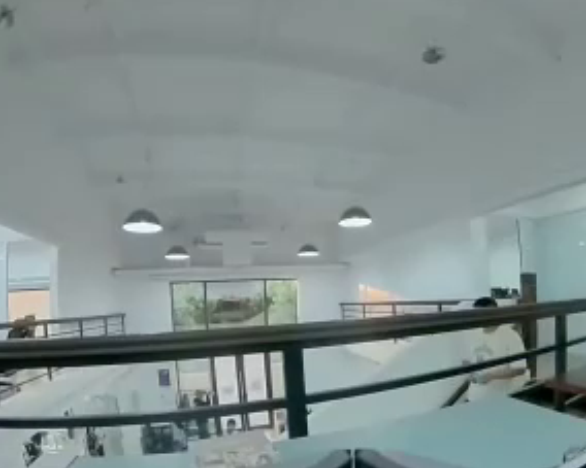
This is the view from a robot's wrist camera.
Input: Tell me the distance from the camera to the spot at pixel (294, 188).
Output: 6.53 m.
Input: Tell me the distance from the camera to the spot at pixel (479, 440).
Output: 0.52 m.
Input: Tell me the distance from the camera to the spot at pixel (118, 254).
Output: 6.62 m.
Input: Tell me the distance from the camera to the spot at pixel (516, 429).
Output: 0.53 m.
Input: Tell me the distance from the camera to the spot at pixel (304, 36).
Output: 3.04 m.
